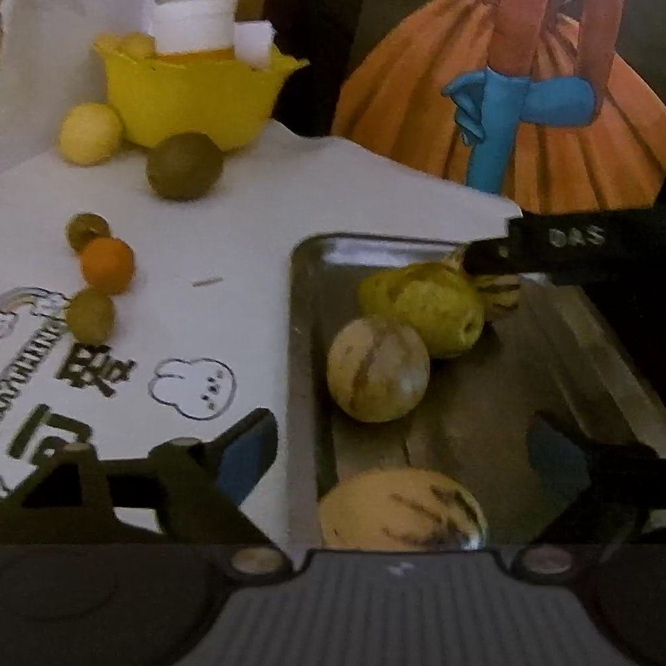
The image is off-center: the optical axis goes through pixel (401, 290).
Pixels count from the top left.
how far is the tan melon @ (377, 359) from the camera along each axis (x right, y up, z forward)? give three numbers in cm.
-1.0, -2.7, 21.1
